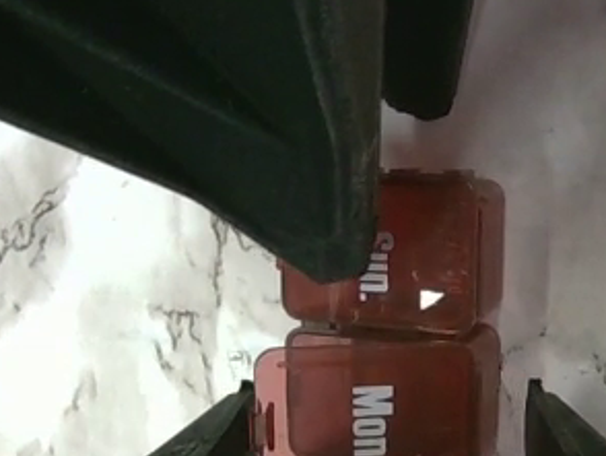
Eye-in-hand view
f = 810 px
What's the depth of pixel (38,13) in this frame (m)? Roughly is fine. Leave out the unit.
0.09

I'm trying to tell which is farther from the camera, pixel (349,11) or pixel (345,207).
pixel (345,207)

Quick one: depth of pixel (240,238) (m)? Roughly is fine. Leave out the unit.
0.19

